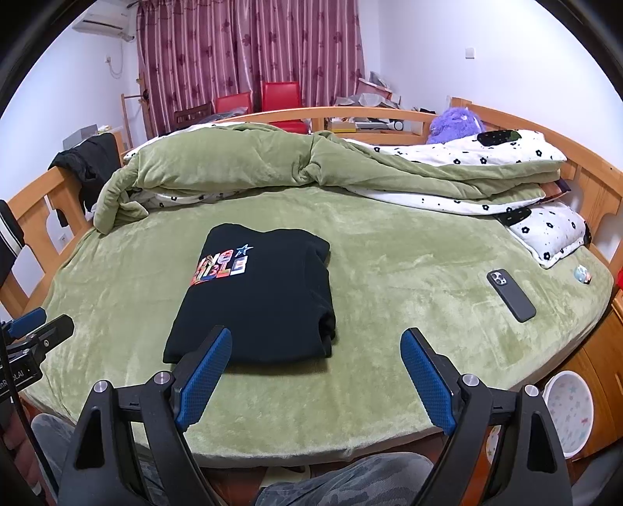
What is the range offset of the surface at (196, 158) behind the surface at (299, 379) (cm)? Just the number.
37.1
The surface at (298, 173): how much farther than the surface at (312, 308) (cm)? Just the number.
45.5
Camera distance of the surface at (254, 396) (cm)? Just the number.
29.6
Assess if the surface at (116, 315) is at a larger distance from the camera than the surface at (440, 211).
No.
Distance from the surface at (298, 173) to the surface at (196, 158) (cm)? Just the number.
36.3
